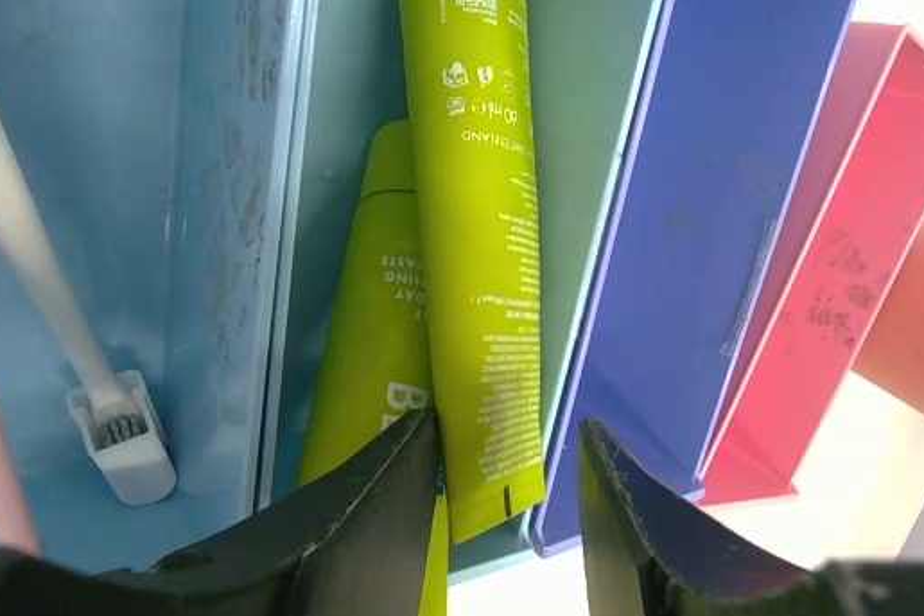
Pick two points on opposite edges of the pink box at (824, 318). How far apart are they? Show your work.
Real size ~ 16.7 cm
Edge pixels: (763, 496), (921, 41)
Apparent size = sqrt((921 - 763)**2 + (496 - 41)**2) = 482 px
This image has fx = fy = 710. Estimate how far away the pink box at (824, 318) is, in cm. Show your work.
Distance = focal length * real size / apparent size = 710 * 16.7 / 482 = 24.6 cm
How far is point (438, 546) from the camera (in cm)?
13.9
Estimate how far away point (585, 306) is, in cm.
15.5
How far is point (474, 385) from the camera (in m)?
0.132
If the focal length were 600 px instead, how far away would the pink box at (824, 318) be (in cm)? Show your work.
Distance = focal length * real size / apparent size = 600 * 16.7 / 482 = 20.8 cm
